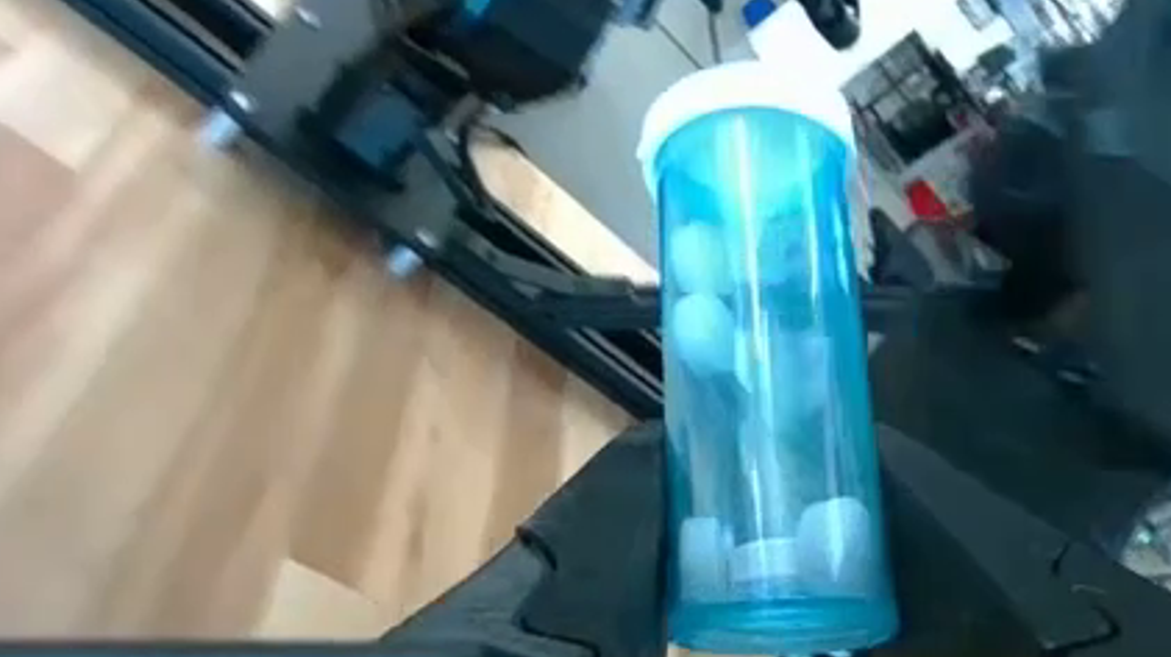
**How far from the camera would you say the blue bottle is in meters? Round it.**
0.08

**For my lab report, what is the width of the blue bottle in meters? Round it.**
0.02

**How distant is the white cap at (735, 84) from the blue bottle at (780, 580) in meters? Round it.**
0.06

**Give the true size of the blue bottle along its longest axis. Give it in meters. Round it.**
0.07

